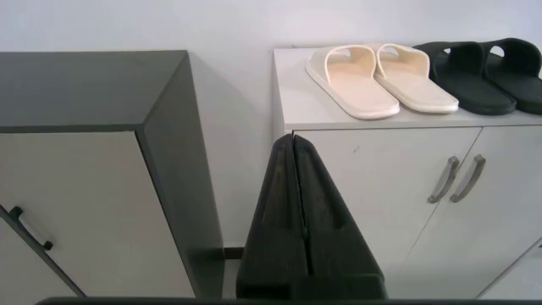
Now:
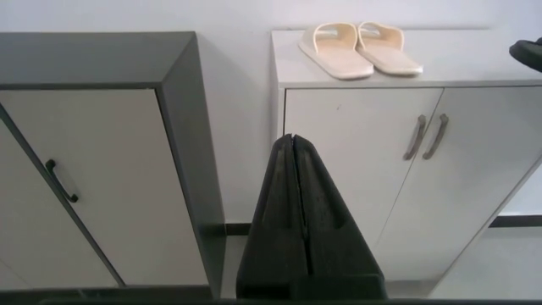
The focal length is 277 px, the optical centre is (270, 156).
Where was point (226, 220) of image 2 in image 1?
[225, 244]
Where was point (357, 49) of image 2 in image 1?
[376, 77]
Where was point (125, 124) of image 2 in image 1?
[102, 169]
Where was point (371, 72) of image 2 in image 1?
[396, 112]
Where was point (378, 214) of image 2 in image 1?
[394, 256]
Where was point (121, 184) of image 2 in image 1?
[102, 230]
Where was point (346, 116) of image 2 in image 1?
[365, 159]
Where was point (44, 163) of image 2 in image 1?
[9, 211]
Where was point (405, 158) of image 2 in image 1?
[430, 200]
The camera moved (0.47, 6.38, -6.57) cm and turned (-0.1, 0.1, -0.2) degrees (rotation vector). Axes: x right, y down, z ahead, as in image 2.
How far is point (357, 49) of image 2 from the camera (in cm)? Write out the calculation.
Same point in image 1: (376, 77)
Lens distortion: small
With the camera's turn undone = (376, 77) rotated by (0.1, -0.1, 0.2) degrees = (376, 77)
Parallax in y = 77 - 49 = 28 px
Pixels from centre = 77 - 156 = -79 px
Depth = (focal length * move down - pixels from centre * move ahead) / parallax = (277 * 6.38 - (-79) * (-6.57)) / 28 = (1767.26 - 519.03) / 28 = 1248.23 / 28 = 44.6 cm
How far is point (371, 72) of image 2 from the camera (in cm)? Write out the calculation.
Same point in image 1: (396, 112)
Lens distortion: small
With the camera's turn undone = (396, 112) rotated by (0.1, -0.1, 0.2) degrees = (396, 112)
Parallax in y = 112 - 72 = 40 px
Pixels from centre = 112 - 156 = -44 px
Depth = (focal length * move down - pixels from centre * move ahead) / parallax = (277 * 6.38 - (-44) * (-6.57)) / 40 = (1767.26 - 289.08) / 40 = 1478.18 / 40 = 37.0 cm
